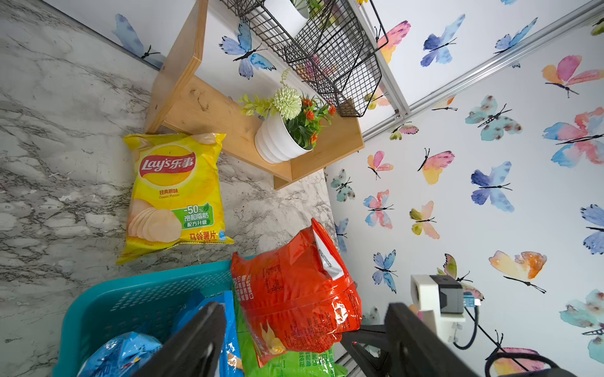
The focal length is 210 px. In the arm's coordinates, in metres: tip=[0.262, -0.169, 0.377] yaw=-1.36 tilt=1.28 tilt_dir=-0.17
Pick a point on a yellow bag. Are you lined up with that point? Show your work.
Yellow bag: pixel (175, 214)
Where the gripper would land if lowered vertically: (144, 334)
Gap right in the picture ≈ 0.009 m
Gap up in the picture ≈ 0.151 m
Picture right, in the arm's axes = (cos(yaw), sin(yaw)) = (cos(-1.36), sin(-1.36)) = (0.209, -0.978)
Picture up, in the arm's axes = (-sin(yaw), cos(yaw)) = (0.978, 0.209)
Move = gap right × picture right + gap up × picture up = 0.009 × (0.209, -0.978) + 0.151 × (0.978, 0.209) = (0.150, 0.023) m
New position = tip + move = (0.262, -0.169) + (0.150, 0.023) = (0.412, -0.146) m
Distance to move = √(0.150² + 0.023²) = 0.152 m
Lined up (within 0.02 m)? 0.152 ≥ 0.02, so no
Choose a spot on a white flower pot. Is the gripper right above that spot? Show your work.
White flower pot: pixel (277, 148)
Where the gripper would land if lowered vertically: (144, 334)
Gap right in the picture ≈ 0.146 m
Gap up in the picture ≈ 0.358 m
Picture right, in the arm's axes = (cos(yaw), sin(yaw)) = (cos(-1.36), sin(-1.36)) = (0.209, -0.978)
Picture up, in the arm's axes = (-sin(yaw), cos(yaw)) = (0.978, 0.209)
Move = gap right × picture right + gap up × picture up = 0.146 × (0.209, -0.978) + 0.358 × (0.978, 0.209) = (0.381, -0.068) m
New position = tip + move = (0.262, -0.169) + (0.381, -0.068) = (0.643, -0.237) m
Distance to move = √(0.381² + (-0.068)²) = 0.387 m
Lined up (within 0.02 m)? 0.387 ≥ 0.02, so no
